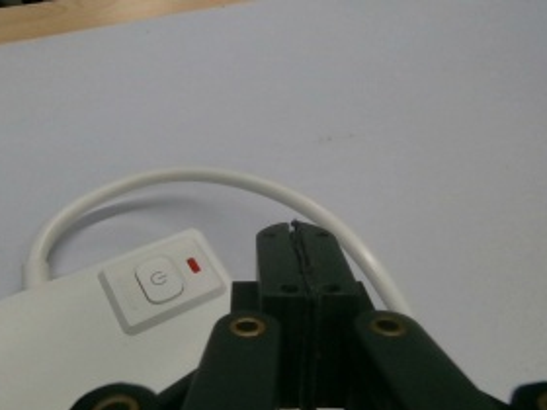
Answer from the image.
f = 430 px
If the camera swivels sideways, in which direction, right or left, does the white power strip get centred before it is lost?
Left.

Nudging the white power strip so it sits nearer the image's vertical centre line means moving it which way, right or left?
Right.

